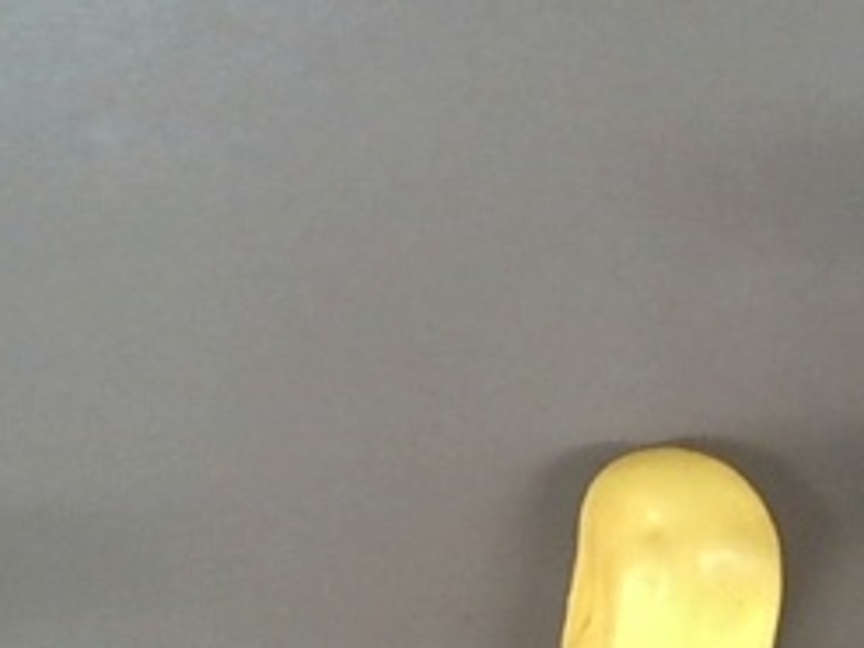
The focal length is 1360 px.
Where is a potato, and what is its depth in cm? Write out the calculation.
Pixel: (669, 607)
Opposite edges: (569, 597), (781, 627)
Size in the image = sqrt((781 - 569)^2 + (627 - 597)^2) = 214 px
Physical size: about 5.8 cm
Depth = focal length * physical size / size in the image = 1360 * 5.8 / 214 = 36.9 cm
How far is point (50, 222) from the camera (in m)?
0.383
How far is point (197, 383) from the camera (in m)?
0.394
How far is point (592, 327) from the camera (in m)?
0.389
